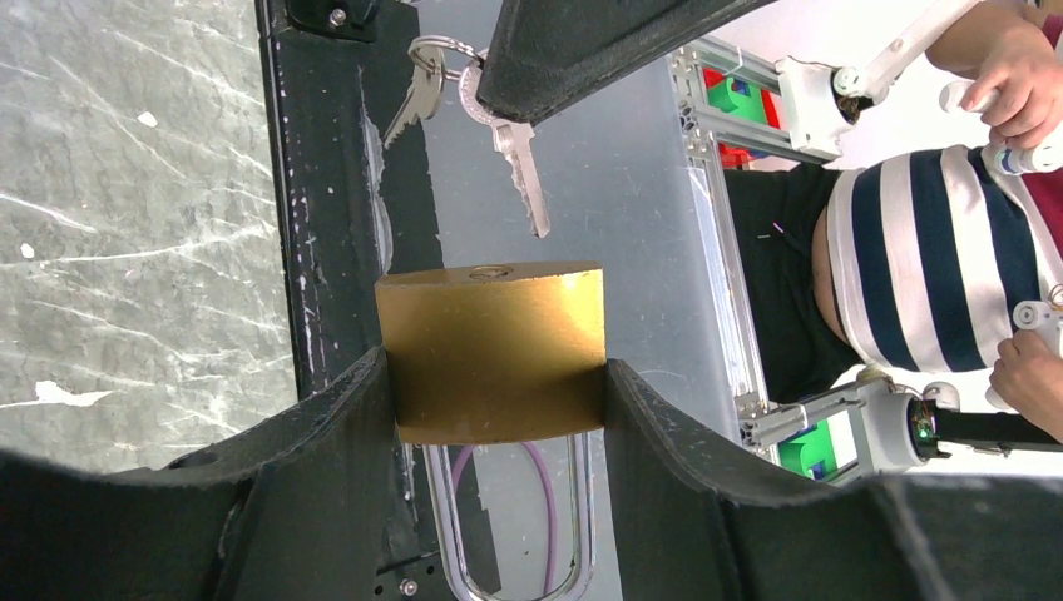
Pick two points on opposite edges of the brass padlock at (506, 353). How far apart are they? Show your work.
Actual size ≈ 5.5 cm
Edges: (388, 362), (605, 346)
Size in the image = sqrt((605 - 388)^2 + (362 - 346)^2) = 218 px
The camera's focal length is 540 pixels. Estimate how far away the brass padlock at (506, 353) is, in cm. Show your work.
Distance = focal length * actual size / size in the image = 540 * 5.5 / 218 = 13.6 cm
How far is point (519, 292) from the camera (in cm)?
12.9
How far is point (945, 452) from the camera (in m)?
0.80
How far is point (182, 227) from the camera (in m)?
0.35
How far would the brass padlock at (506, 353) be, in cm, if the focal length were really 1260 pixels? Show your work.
Distance = focal length * actual size / size in the image = 1260 * 5.5 / 218 = 31.8 cm
